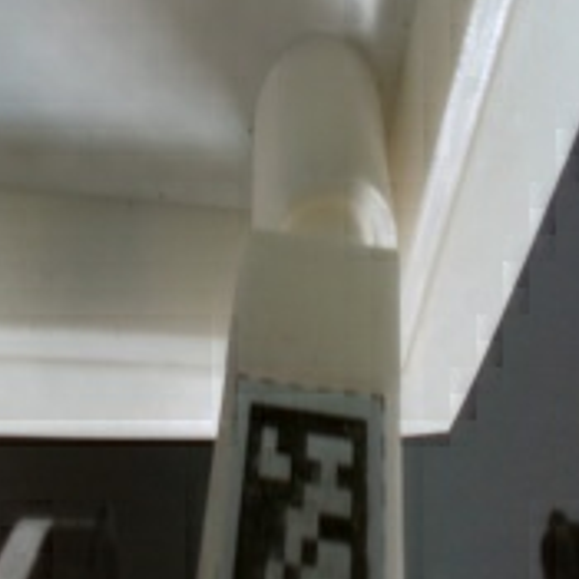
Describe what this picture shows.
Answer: A close, slightly blurry view shows a pale post with a rounded end at the inside corner of a white panel with raised edges.
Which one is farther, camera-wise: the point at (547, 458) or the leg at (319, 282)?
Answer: The point at (547, 458).
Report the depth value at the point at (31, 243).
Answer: 0.133 m.
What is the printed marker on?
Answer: The pale post
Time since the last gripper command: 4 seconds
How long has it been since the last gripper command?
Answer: 4 seconds
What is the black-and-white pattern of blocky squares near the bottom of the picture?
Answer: A printed marker tag
